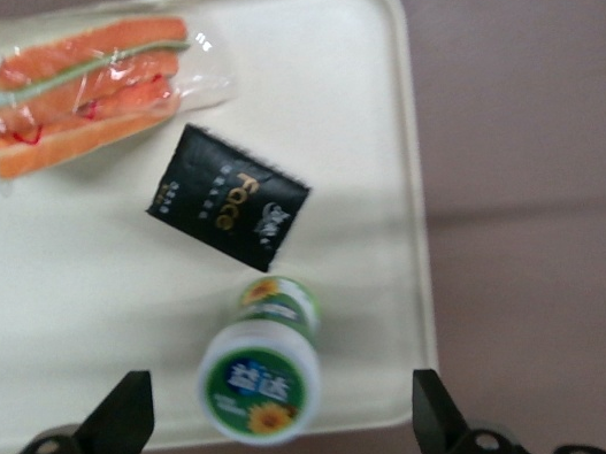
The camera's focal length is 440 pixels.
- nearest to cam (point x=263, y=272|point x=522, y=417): Point x=263, y=272.
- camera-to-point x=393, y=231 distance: 25.9 cm.
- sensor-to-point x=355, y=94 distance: 24.2 cm.
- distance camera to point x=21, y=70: 16.0 cm.
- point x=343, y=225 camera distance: 26.0 cm.
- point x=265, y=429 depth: 19.9 cm.
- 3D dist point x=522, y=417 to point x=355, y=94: 23.2 cm.
